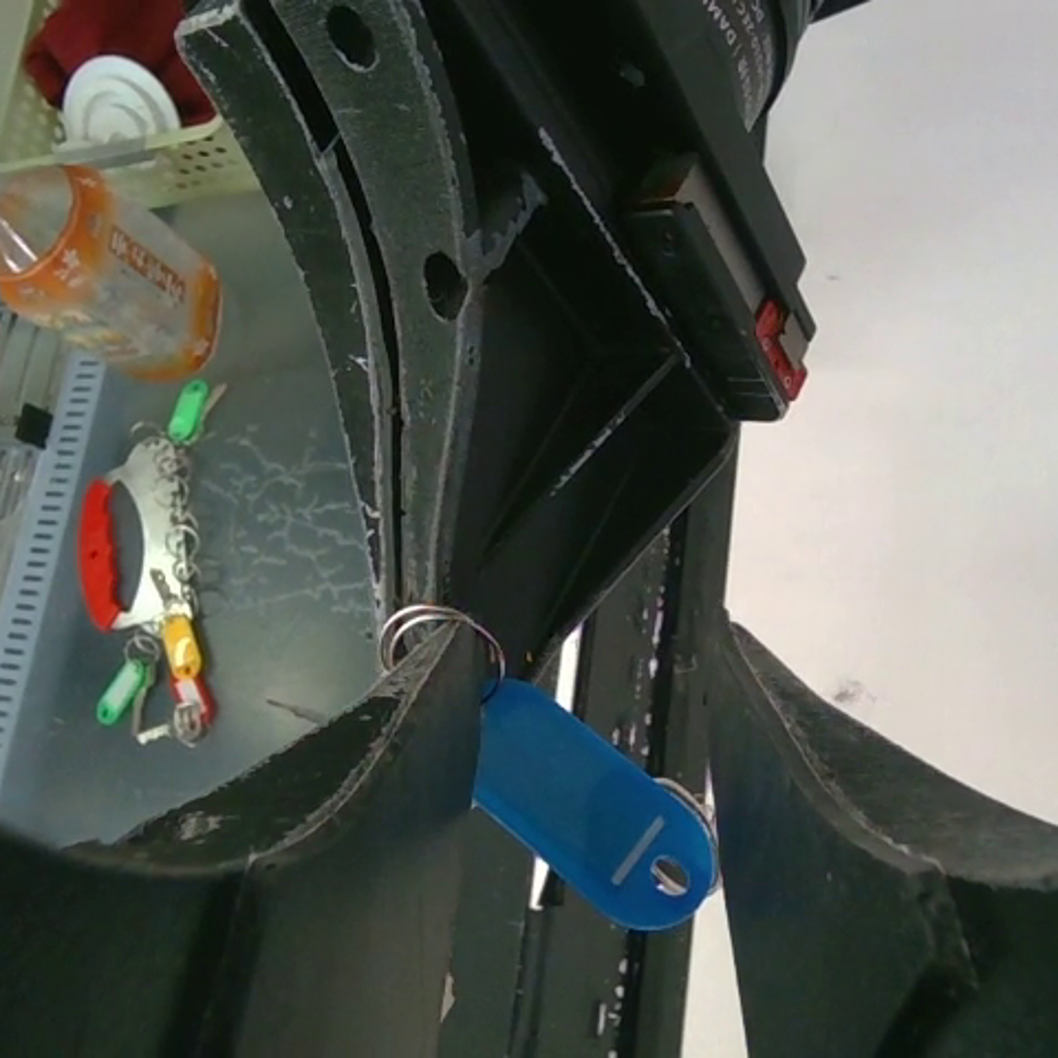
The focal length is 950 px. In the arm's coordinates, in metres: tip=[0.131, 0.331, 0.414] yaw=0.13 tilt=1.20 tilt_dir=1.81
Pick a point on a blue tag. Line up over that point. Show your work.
Blue tag: at (609, 827)
Where the gripper would land: (797, 764)
Error right in the image: about -0.002 m
Error up in the image: about -0.029 m
Image right, in the arm's axes = (cos(yaw), sin(yaw)) = (cos(0.13), sin(0.13)) = (0.992, 0.130)
Image up, in the arm's axes = (-sin(yaw), cos(yaw)) = (-0.130, 0.992)
Move = error right * image right + error up * image up = -0.002 * (0.992, 0.130) + (-0.029) * (-0.130, 0.992) = (0.002, -0.029) m
Goal = tip + move = (0.131, 0.331) + (0.002, -0.029) = (0.133, 0.302) m
Distance to move = sqrt(0.002^2 + (-0.029)^2) = 0.029 m
Lined up before the move (within 0.02 m)? 0.029 >= 0.02, so no
